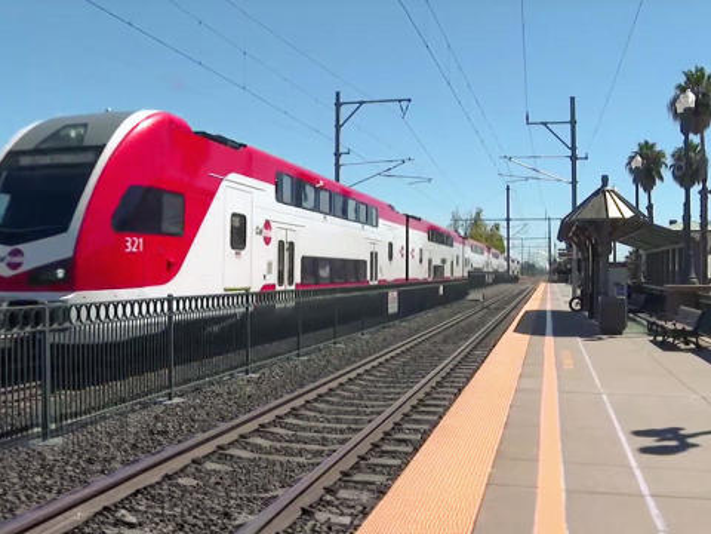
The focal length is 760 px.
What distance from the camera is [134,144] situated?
10.9 m

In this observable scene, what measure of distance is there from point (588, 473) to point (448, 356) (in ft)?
27.3

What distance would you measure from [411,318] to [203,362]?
15243mm

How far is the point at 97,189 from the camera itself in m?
10.3

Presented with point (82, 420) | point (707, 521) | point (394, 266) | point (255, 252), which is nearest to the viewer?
point (707, 521)

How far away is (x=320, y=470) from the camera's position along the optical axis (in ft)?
20.2

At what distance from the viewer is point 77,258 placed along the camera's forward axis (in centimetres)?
1001

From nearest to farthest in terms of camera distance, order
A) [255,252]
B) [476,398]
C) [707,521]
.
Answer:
[707,521] → [476,398] → [255,252]

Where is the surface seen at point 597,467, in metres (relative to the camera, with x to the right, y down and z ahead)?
(2.02, 1.68, 6.43)

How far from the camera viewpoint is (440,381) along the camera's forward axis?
1146cm

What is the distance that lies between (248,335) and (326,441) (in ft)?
14.4

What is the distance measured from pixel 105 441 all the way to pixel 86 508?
83.5 inches

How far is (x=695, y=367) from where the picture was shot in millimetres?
12768

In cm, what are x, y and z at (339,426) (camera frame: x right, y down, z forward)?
(-17, 173, 826)

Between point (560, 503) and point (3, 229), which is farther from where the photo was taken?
point (3, 229)

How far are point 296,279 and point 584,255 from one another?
1572cm

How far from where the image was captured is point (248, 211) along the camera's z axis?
14334 millimetres

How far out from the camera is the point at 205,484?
5954 mm

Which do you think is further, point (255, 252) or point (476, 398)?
point (255, 252)

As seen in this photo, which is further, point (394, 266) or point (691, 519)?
point (394, 266)

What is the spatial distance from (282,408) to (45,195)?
4.73m

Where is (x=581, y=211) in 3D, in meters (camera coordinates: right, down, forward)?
(6.57, -1.62, 22.39)

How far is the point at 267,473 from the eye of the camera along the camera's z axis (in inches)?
249
